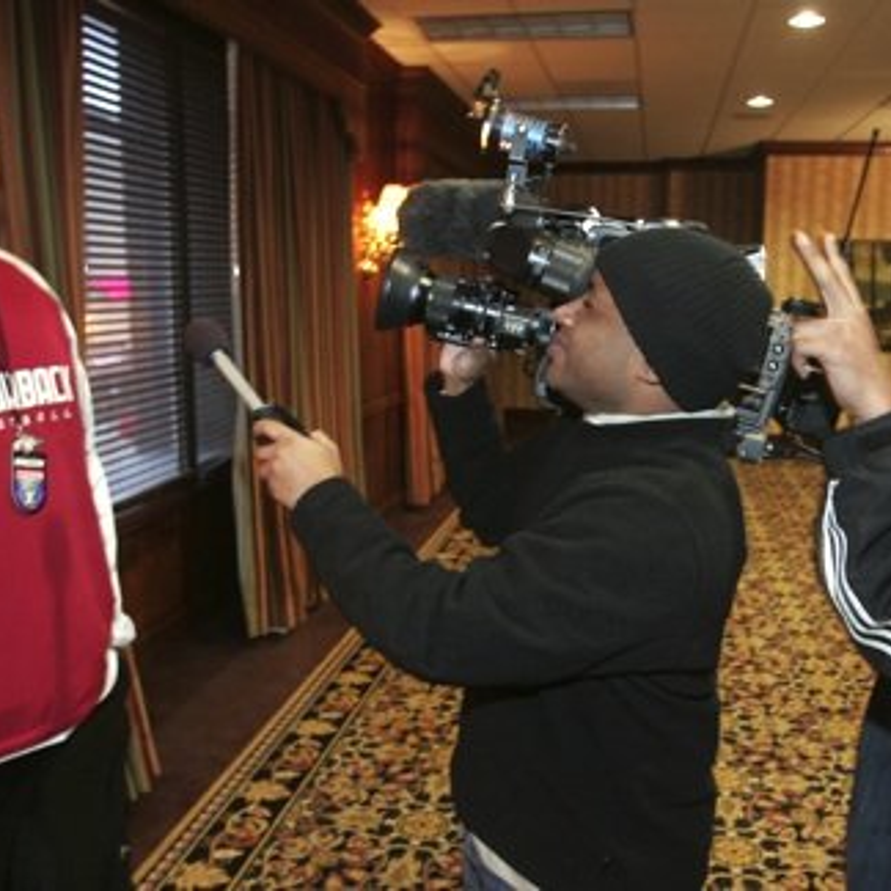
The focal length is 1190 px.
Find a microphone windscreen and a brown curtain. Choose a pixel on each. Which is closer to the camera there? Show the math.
Microphone windscreen: at (449, 215), depth ≈ 175.1 cm
Brown curtain: at (290, 312), depth ≈ 478.7 cm
Depths: 175.1 < 478.7
Closer: microphone windscreen
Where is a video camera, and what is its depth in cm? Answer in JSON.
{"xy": [554, 273], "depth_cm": 150.7}
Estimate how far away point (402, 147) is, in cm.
683.9
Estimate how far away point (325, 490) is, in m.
1.40
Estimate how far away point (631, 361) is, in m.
1.45
